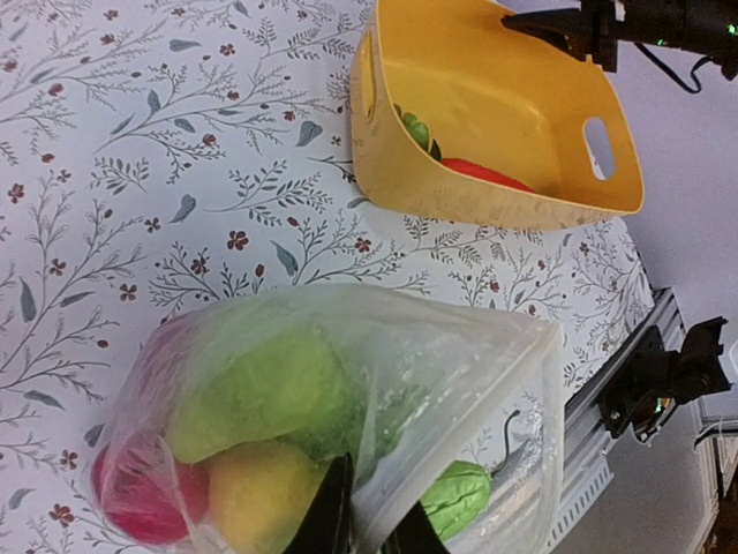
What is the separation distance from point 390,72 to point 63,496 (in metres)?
0.490

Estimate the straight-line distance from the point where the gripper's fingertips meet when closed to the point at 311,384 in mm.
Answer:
63

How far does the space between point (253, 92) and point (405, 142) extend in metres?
0.172

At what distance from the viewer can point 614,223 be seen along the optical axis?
506 millimetres

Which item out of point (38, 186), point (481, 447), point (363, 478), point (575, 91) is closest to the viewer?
point (363, 478)

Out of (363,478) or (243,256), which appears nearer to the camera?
(363,478)

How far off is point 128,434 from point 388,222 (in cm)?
26.7

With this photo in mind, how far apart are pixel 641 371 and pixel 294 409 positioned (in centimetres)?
47.6

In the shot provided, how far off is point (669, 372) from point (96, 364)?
59.1 centimetres

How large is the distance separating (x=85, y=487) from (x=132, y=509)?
80mm

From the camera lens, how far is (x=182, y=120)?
0.296 meters

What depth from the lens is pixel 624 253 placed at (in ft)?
1.640

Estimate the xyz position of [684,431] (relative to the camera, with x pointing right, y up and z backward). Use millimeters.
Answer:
(551, -275, -486)

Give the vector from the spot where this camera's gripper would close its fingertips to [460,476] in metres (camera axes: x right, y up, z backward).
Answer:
(0.042, -0.040, -0.063)

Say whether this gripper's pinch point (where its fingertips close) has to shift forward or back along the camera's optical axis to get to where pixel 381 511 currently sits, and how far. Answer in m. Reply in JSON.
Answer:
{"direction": "back", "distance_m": 0.023}

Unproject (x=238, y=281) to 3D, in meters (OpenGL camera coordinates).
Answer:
(-0.096, -0.007, -0.286)

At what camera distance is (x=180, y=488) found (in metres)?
0.172

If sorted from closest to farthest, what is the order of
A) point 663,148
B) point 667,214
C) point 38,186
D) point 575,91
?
1. point 38,186
2. point 575,91
3. point 663,148
4. point 667,214

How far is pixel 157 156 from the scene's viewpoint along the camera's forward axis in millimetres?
281

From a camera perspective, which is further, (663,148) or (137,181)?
(663,148)

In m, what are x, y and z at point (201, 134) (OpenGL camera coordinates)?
(-0.139, 0.117, -0.301)

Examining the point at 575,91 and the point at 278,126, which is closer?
the point at 278,126

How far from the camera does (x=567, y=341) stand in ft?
1.331

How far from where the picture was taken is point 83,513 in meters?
0.195

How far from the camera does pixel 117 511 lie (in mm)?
165

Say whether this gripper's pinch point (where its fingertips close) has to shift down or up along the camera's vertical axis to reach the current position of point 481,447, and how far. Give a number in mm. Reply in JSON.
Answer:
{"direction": "down", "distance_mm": 109}

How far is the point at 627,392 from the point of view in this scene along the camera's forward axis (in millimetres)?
413
